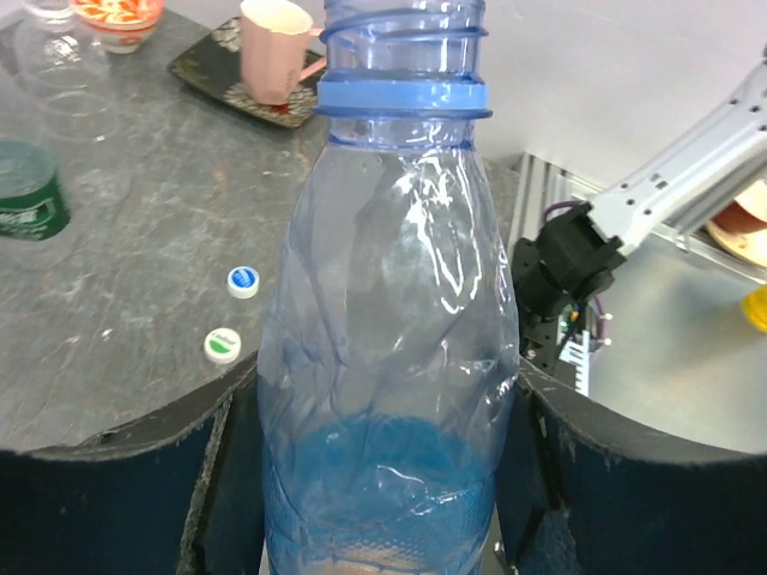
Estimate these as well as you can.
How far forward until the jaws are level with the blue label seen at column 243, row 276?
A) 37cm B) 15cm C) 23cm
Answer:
C
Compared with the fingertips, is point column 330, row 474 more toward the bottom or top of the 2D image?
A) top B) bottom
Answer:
B
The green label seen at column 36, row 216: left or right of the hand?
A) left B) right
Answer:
A
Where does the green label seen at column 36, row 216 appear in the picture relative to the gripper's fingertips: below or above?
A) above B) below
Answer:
A
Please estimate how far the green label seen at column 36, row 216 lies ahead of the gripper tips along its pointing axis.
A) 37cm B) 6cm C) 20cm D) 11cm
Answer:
C
